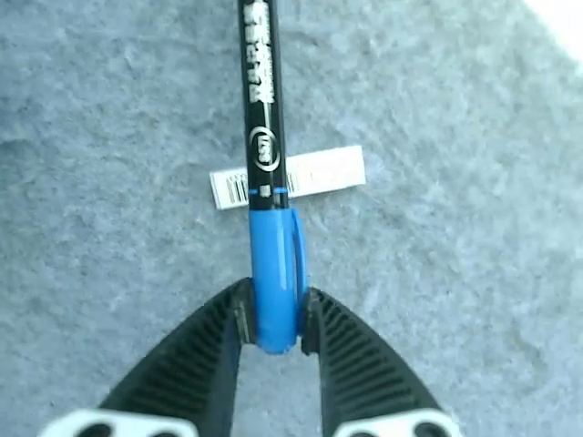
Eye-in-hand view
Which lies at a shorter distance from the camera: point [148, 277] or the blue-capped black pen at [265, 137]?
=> the blue-capped black pen at [265, 137]
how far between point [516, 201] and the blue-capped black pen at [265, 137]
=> around 12.1 cm
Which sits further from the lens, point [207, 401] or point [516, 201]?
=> point [516, 201]
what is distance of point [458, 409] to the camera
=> around 21.0 cm
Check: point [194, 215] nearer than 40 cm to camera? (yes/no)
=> yes
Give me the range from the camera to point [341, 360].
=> around 9.5 cm
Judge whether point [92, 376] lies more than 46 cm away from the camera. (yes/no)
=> no
